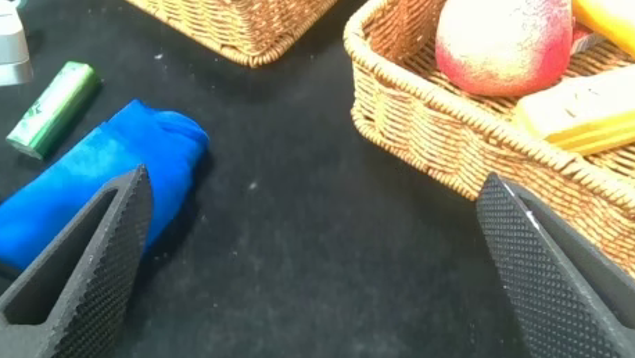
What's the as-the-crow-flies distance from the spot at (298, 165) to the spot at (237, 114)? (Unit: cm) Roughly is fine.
roughly 7 cm
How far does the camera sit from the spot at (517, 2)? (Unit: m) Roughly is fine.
Looks like 0.25 m.
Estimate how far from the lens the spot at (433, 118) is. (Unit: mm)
That's 232 mm.
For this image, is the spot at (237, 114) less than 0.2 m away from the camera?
no
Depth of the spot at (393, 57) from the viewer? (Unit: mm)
The camera is 299 mm from the spot at (393, 57).
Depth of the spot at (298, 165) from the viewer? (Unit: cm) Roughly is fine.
About 29 cm from the camera.
